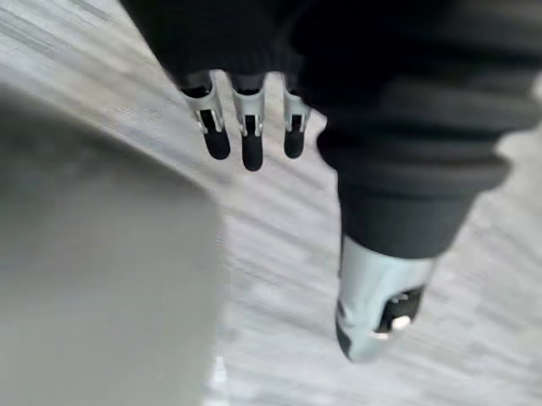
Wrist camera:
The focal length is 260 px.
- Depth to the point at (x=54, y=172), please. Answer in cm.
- About 17.2 centimeters
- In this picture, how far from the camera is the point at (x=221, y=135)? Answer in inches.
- About 6.7 inches
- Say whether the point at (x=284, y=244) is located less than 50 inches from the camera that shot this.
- Yes
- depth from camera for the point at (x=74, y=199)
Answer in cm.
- About 17.3 centimeters
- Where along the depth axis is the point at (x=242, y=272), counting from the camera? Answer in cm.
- About 59.3 centimeters
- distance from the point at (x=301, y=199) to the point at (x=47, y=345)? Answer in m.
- About 0.569 meters
